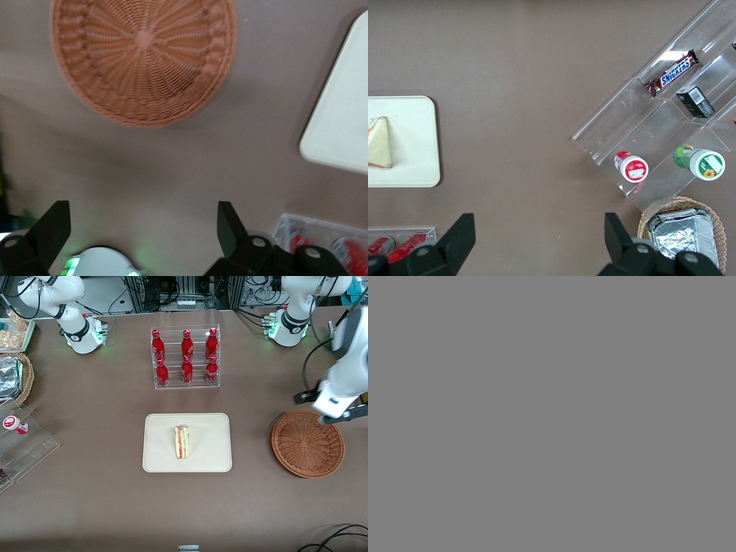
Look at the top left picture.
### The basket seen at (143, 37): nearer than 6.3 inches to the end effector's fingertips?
no

